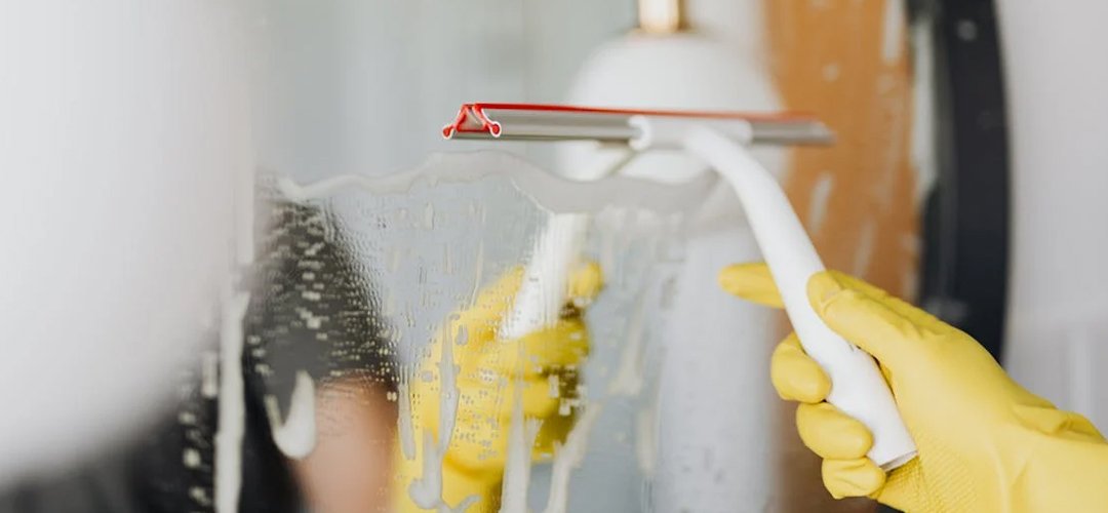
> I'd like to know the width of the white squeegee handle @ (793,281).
1.0 inches
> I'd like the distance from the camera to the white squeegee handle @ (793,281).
36.5 inches
